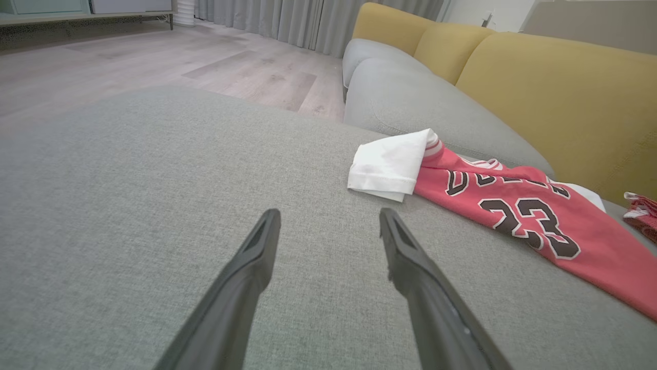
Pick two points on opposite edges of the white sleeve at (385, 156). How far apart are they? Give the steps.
Actual size ≈ 6.5 cm
Edges: (359, 147), (419, 170)
Size in pixels = √((419 - 359)² + (170 - 147)²) = 64 px
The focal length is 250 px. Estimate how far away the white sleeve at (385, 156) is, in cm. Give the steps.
Distance from the camera = focal length · actual size / size in pixels = 250 · 6.5 / 64 = 25.4 cm
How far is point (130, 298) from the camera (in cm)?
14.0
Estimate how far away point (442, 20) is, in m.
2.80
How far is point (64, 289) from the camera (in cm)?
13.4
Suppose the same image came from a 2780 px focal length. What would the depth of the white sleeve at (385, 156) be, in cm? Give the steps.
Distance from the camera = focal length · actual size / size in pixels = 2780 · 6.5 / 64 = 282.3 cm
